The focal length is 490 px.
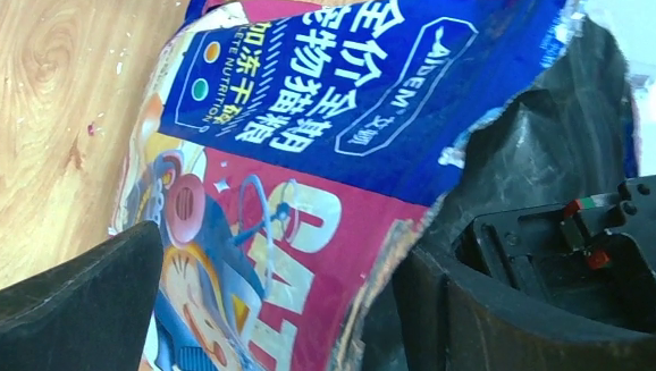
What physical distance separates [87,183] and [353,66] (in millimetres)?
258

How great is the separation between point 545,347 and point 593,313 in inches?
3.89

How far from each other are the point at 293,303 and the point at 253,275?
2.2 centimetres

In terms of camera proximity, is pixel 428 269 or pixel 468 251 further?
pixel 468 251

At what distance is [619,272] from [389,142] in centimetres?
7.4

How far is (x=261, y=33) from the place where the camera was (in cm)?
22.5

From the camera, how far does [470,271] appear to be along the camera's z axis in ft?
0.349

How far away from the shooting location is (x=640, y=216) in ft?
0.467

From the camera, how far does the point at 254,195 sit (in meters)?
0.177

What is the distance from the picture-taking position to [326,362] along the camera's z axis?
0.135 meters

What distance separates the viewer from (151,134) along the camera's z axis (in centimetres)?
25.0

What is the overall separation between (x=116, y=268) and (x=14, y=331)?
0.039m

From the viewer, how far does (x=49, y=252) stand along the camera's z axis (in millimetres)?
350

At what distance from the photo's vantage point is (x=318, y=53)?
204 mm

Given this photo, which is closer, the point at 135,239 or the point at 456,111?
the point at 135,239

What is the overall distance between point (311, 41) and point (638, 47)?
0.554 m

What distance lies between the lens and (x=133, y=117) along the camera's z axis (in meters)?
0.371

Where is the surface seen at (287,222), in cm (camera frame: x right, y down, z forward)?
(-1.4, 1.2, 16.1)

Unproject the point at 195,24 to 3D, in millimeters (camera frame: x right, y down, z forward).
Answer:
(-74, -90, 265)

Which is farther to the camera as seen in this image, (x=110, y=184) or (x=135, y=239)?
(x=110, y=184)

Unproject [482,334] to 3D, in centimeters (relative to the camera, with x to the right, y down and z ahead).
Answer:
(2.4, 2.3, 7.8)

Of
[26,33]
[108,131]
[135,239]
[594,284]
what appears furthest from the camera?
[108,131]

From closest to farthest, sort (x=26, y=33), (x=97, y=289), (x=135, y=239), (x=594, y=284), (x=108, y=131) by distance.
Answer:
1. (x=97, y=289)
2. (x=135, y=239)
3. (x=594, y=284)
4. (x=26, y=33)
5. (x=108, y=131)
